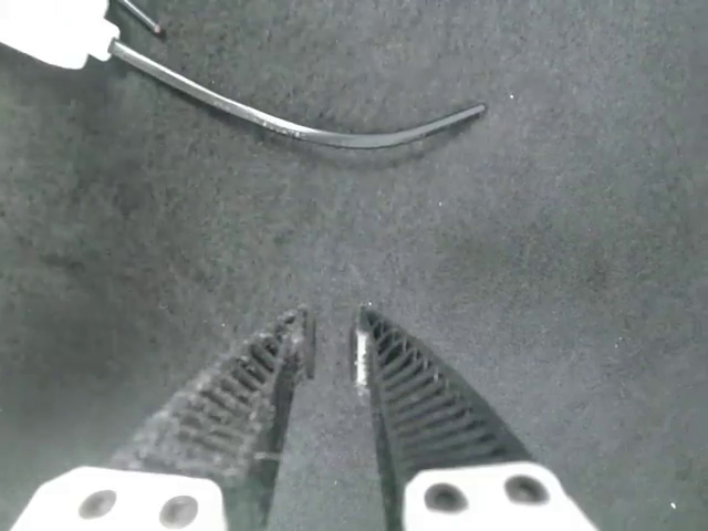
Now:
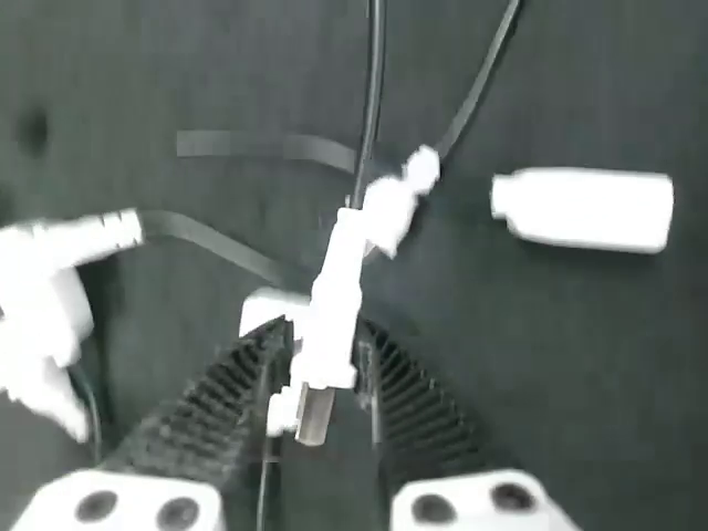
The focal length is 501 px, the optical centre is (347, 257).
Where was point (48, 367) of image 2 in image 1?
out of view
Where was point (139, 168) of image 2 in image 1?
out of view
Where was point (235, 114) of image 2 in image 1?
out of view
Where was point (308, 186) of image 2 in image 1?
out of view
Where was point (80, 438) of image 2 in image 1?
out of view
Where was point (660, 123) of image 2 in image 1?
out of view
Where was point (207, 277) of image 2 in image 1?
out of view
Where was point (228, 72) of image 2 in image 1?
out of view
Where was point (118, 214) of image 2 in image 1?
out of view
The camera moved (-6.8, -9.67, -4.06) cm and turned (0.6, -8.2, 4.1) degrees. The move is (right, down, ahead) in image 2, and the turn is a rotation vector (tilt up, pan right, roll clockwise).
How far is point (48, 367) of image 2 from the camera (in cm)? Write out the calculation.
Same point in image 1: out of view, so can't triangulate
Depth ≈ 22.3 cm
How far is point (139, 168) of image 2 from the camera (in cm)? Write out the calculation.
Same point in image 1: out of view, so can't triangulate
Depth ≈ 21.5 cm
